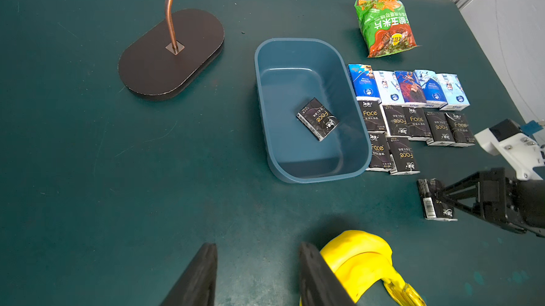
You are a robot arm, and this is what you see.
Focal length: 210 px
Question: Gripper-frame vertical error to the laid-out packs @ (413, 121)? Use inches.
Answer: 2.3 down

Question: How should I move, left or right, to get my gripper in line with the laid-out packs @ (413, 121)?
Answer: right

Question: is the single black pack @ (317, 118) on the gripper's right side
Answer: yes

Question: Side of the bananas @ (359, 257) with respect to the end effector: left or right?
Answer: right

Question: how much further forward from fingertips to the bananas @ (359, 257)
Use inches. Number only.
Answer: 4.3

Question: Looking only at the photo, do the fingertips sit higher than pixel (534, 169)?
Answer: no

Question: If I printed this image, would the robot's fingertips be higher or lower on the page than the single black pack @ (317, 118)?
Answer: lower

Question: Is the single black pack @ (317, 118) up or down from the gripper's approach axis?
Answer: down

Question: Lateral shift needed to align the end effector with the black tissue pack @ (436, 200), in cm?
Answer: 29.7 to the right

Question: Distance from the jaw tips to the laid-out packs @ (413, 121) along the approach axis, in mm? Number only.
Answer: 305

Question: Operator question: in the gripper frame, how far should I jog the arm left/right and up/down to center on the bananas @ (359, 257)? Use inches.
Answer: 5.0 to the right, then 6.1 down

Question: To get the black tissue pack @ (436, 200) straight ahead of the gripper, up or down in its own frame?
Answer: down

